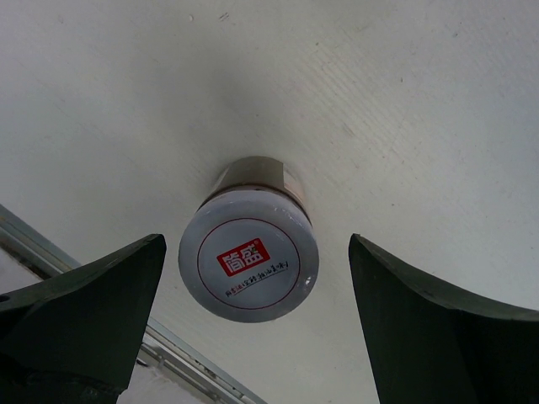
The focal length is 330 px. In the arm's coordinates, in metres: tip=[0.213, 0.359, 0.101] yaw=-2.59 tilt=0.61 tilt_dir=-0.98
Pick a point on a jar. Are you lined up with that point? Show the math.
Jar: pixel (249, 261)
Spot straight below the gripper: (255, 243)
Offset right in the picture ≈ -0.002 m
Offset up in the picture ≈ -0.003 m
Picture right, in the arm's axes = (cos(yaw), sin(yaw)) = (cos(-2.59), sin(-2.59)) = (-0.852, -0.524)
Picture up, in the arm's axes = (-sin(yaw), cos(yaw)) = (0.524, -0.852)
Move = offset right · picture right + offset up · picture up = -0.002 · (-0.852, -0.524) + (-0.003) · (0.524, -0.852) = (0.000, 0.004) m
New position = tip + move = (0.213, 0.359) + (0.000, 0.004) = (0.213, 0.363) m
Distance to move = √(0.000² + 0.004²) = 0.004 m
Lined up (within 0.02 m)? 0.004 < 0.02, so yes
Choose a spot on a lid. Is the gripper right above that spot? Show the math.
Lid: pixel (254, 241)
Spot straight below the gripper: (255, 243)
Offset right in the picture ≈ 0.000 m
Offset up in the picture ≈ 0.006 m
Picture right, in the arm's axes = (cos(yaw), sin(yaw)) = (cos(-2.59), sin(-2.59)) = (-0.852, -0.524)
Picture up, in the arm's axes = (-sin(yaw), cos(yaw)) = (0.524, -0.852)
Move = offset right · picture right + offset up · picture up = 0.000 · (-0.852, -0.524) + 0.006 · (0.524, -0.852) = (0.003, -0.005) m
New position = tip + move = (0.213, 0.359) + (0.003, -0.005) = (0.216, 0.354) m
Distance to move = √(0.003² + (-0.005)²) = 0.006 m
Lined up (within 0.02 m)? 0.006 < 0.02, so yes
